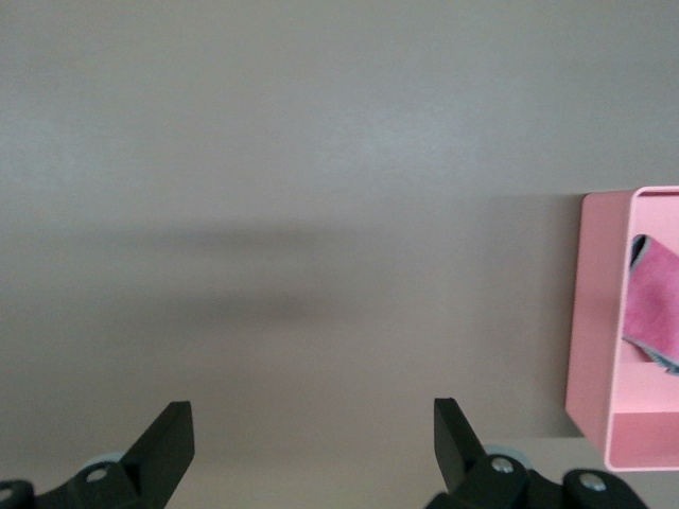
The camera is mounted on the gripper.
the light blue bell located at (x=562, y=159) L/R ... not in this picture
